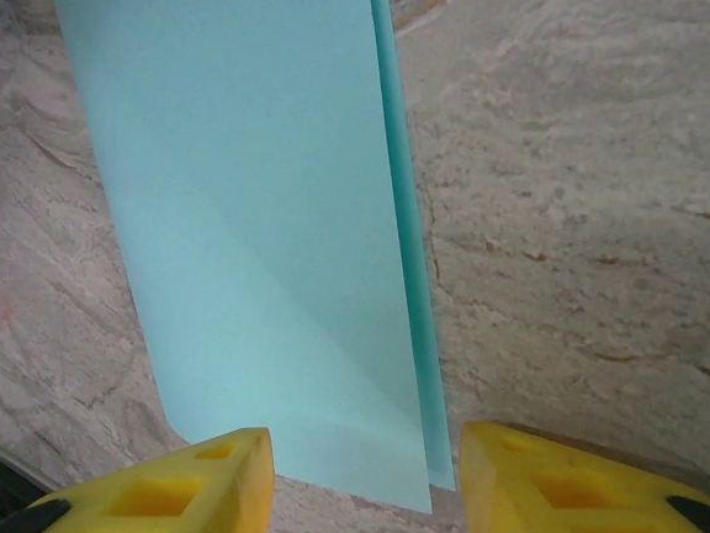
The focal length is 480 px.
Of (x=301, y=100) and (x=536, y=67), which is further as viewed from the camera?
(x=301, y=100)

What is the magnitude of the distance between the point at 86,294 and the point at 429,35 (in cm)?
15.8

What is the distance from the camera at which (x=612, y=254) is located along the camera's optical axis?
73mm

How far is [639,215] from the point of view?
0.069 meters

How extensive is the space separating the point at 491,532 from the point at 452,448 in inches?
1.20

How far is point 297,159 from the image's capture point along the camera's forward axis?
3.98 inches

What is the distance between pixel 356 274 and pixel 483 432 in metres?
0.040

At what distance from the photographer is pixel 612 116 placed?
0.221 feet

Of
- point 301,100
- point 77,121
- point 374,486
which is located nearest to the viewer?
point 301,100

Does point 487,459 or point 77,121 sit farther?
point 77,121

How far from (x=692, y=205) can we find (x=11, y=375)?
1.029 feet

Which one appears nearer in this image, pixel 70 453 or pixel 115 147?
pixel 115 147

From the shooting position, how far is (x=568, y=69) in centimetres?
6.8

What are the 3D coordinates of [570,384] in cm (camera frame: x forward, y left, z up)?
(8.4, -3.8, -2.1)

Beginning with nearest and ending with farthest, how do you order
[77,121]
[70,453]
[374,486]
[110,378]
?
[374,486]
[77,121]
[110,378]
[70,453]

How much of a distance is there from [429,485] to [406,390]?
0.085 ft

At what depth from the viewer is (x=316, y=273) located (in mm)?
109

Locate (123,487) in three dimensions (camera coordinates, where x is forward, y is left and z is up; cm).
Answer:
(6.9, 3.3, -3.2)

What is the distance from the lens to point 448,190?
3.35 inches

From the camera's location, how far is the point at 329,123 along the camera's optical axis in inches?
3.70

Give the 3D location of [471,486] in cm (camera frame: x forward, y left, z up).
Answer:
(8.5, -2.1, -3.9)

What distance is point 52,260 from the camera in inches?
7.30

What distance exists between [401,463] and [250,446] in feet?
0.151
